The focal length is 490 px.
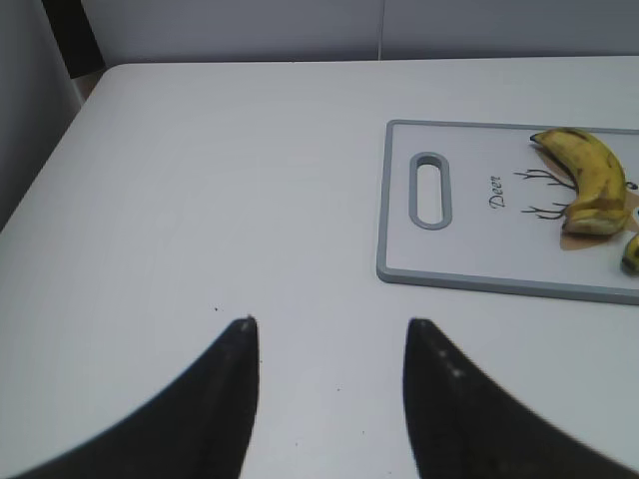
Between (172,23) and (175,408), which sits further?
(172,23)

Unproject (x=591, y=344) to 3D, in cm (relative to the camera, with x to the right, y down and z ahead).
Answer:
(20.7, 9.2, 37.9)

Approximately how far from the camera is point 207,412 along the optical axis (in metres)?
0.077

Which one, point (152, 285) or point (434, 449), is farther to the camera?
point (152, 285)

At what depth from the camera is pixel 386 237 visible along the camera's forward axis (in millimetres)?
462

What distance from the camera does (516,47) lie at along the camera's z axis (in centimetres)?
67.2

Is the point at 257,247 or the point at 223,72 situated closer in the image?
the point at 257,247

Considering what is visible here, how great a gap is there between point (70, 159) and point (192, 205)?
0.178 metres

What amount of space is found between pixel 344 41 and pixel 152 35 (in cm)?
26.9

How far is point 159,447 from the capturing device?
0.067m

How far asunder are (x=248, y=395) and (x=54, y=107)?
0.685m

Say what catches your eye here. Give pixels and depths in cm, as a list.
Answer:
- board [398, 200]: 49.5 cm

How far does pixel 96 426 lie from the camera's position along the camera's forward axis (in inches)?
14.04

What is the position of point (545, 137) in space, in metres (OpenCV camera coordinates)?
(0.234, -0.092, 0.516)

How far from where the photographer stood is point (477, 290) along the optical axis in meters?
0.421

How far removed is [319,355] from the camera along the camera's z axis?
1.260 feet

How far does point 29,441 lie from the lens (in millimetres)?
352

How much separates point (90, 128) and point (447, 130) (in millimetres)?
435
